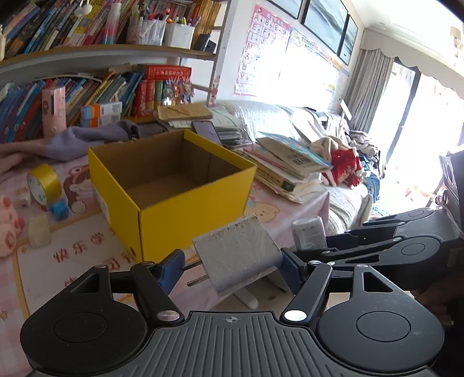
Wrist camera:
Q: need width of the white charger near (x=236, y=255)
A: Close to 4.6 centimetres.
